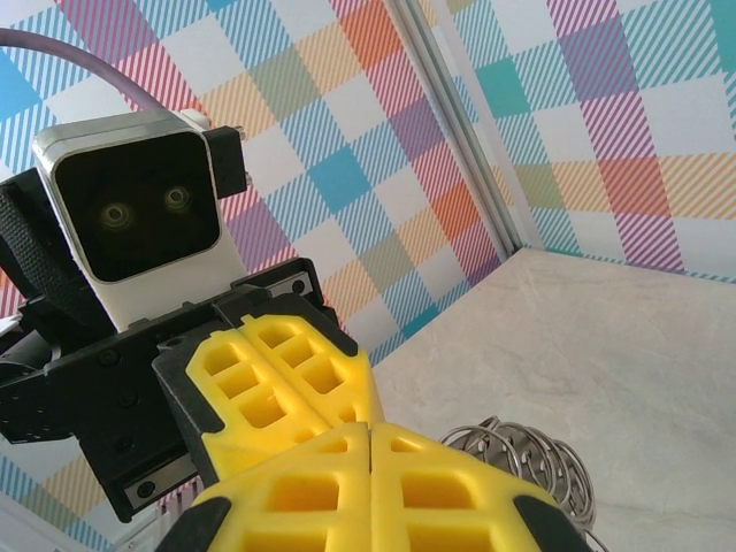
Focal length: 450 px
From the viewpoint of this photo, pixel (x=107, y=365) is 137 mm away.
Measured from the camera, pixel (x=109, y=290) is 138 mm away.
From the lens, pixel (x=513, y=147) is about 768 mm away.
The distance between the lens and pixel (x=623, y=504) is 406 mm.
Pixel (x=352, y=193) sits 786 mm from the camera.
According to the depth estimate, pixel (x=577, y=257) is 797 mm from the camera.
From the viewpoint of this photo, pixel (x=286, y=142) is 727 mm away.
